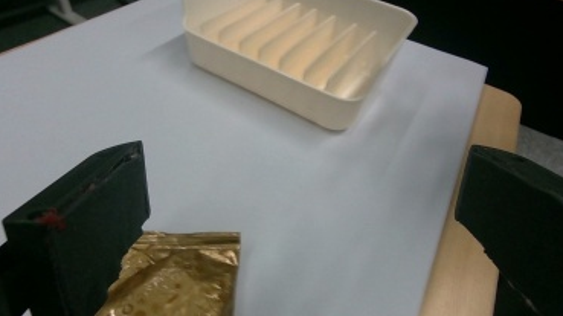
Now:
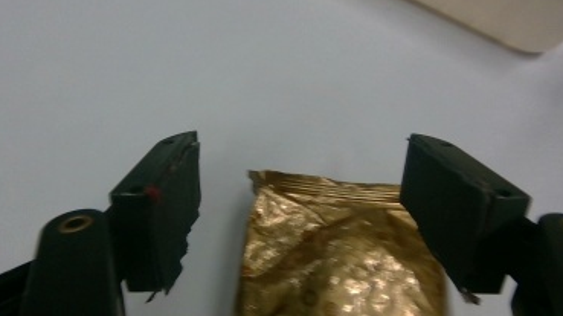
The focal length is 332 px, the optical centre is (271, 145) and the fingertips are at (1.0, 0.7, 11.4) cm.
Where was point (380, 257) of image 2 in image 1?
[183, 280]
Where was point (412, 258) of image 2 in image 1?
[206, 279]
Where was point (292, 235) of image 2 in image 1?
[127, 273]
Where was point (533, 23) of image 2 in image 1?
[325, 112]
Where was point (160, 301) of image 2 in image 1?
out of view
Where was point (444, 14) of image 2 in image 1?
[280, 105]
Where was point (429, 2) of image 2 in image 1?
[269, 97]
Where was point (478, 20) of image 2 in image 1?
[299, 109]
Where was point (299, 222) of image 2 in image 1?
[135, 263]
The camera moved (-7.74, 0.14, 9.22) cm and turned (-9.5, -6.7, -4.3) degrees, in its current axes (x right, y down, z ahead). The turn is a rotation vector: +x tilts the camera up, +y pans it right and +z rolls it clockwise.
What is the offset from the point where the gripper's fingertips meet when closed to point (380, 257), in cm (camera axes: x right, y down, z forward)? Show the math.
In image 1: (183, 280)
Lens distortion: small
Without the rotation = (183, 280) rotated by (9.5, 6.7, 4.3) degrees = (220, 212)
Parallax in x = 220 - 380 = -160 px
Pixels from centre = 220 - 271 = -51 px
Depth = (focal length * move right - pixels from centre * move ahead) / parallax = (332 * (-7.74) - (-51) * 9.22) / (-160) = (-2569.68 - (-470.22)) / (-160) = -2099.46 / (-160) = 13.1 cm
Right of the camera = (x - centre x) * depth / focal length = (380 - 271) * 13.1 / 332 = 4.3 cm
Down from the camera = (y - centre y) * depth / focal length = (257 - 145) * 13.1 / 332 = 4.4 cm
Offset = (right, down, depth) - fingertips = (4.3, 4.4, 13.1) - (1.0, 0.7, 11.4) = (3.3, 3.7, 1.7) cm
Between the fingers? no
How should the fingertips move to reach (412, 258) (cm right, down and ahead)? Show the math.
In image 1: (206, 279)
Lens distortion: small
Without the rotation = (206, 279) rotated by (9.5, 6.7, 4.3) degrees = (241, 213)
Parallax in x = 241 - 412 = -171 px
Pixels from centre = 241 - 271 = -30 px
Depth = (focal length * move right - pixels from centre * move ahead) / parallax = (332 * (-7.74) - (-30) * 9.22) / (-171) = (-2569.68 - (-276.6)) / (-171) = -2293.08 / (-171) = 13.4 cm
Right of the camera = (x - centre x) * depth / focal length = (412 - 271) * 13.4 / 332 = 5.7 cm
Down from the camera = (y - centre y) * depth / focal length = (258 - 145) * 13.4 / 332 = 4.6 cm
Offset = (right, down, depth) - fingertips = (5.7, 4.6, 13.4) - (1.0, 0.7, 11.4) = (4.7, 3.9, 2.0) cm
Between the fingers? no
